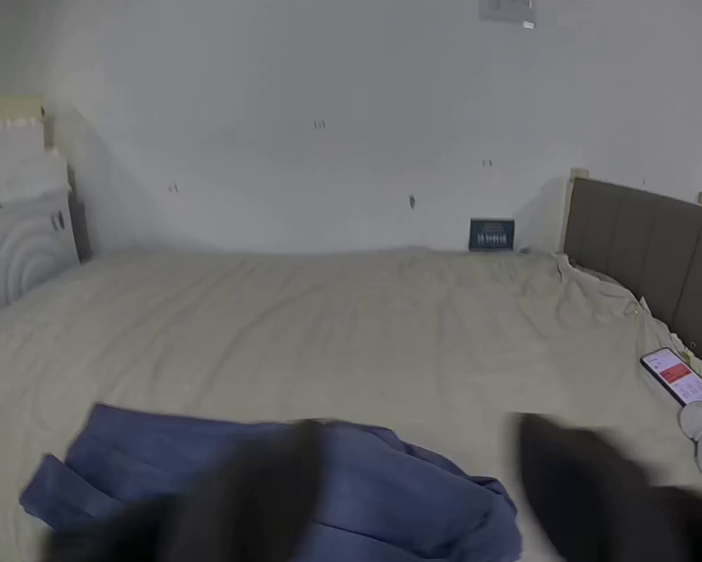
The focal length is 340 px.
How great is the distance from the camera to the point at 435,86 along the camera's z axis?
1017mm

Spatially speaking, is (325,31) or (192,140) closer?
(325,31)

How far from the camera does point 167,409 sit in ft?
1.536

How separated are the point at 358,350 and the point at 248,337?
228 mm

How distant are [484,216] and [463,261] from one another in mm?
255

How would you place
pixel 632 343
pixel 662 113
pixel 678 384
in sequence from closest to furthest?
pixel 678 384 < pixel 632 343 < pixel 662 113

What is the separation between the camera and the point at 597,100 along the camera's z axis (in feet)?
3.010

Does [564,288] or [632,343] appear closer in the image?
[632,343]

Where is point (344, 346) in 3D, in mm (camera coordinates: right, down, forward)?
(-15, 122, 624)

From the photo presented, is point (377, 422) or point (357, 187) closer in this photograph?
point (377, 422)

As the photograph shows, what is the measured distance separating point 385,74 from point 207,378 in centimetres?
106.6

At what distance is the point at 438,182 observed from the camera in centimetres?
113.9

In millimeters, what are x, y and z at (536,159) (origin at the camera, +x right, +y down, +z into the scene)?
(668, -457, 1050)

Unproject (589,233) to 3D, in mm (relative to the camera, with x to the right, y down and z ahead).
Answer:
(738, -150, 860)

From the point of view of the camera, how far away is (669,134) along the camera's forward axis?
2.907 ft

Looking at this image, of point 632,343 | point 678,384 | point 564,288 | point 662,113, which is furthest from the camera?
point 662,113

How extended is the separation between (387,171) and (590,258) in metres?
0.751

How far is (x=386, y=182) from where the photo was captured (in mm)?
1164

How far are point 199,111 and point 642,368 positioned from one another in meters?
1.572

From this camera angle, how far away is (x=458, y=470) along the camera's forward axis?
12.96 inches

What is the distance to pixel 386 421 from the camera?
44.3cm

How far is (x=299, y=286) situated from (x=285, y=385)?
406mm

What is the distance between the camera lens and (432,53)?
975 mm
